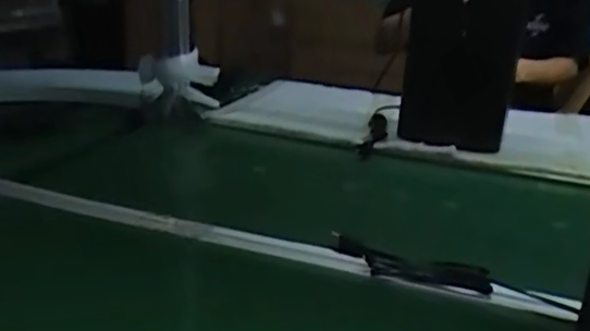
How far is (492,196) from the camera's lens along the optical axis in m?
1.002

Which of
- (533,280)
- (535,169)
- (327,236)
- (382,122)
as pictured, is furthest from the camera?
(382,122)

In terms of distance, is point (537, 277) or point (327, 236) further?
point (537, 277)

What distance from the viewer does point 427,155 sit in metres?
1.114

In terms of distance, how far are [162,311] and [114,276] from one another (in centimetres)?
9.0

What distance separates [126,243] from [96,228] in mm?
53

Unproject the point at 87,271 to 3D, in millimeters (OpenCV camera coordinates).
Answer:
(-316, 162, 963)

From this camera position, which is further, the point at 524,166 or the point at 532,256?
the point at 524,166

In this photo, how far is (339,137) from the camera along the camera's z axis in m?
1.306

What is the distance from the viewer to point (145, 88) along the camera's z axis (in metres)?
1.416

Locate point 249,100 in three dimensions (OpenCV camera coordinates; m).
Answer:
(-0.103, -0.147, 1.439)

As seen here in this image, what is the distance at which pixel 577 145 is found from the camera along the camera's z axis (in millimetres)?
1196

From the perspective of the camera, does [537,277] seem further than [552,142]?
No

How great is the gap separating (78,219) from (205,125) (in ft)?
1.583

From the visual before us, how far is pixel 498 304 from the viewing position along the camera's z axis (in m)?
0.716

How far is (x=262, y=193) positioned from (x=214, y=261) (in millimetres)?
503

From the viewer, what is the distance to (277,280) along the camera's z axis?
81.7 cm

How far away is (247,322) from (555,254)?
1.572ft

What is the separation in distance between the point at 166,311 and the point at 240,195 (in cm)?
45.0

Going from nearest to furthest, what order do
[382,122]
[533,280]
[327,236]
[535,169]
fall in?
[327,236], [533,280], [535,169], [382,122]

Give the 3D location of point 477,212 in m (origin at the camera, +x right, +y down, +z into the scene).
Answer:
(0.282, 0.073, 0.977)

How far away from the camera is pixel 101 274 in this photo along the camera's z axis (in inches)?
37.77

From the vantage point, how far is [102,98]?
1.424 m
